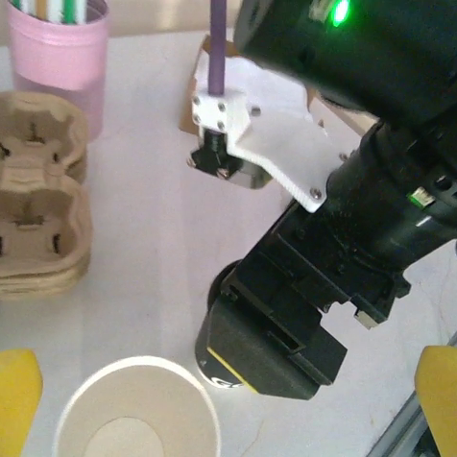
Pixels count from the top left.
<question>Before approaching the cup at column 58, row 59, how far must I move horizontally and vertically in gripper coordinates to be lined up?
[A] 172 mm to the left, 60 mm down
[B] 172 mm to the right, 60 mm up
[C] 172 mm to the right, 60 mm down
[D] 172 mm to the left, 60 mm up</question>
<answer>[D]</answer>
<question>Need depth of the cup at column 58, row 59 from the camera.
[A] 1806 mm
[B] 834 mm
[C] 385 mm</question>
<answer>[C]</answer>
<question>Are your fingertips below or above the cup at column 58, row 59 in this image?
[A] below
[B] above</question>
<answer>[A]</answer>
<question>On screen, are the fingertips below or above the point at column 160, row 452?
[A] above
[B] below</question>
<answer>[A]</answer>
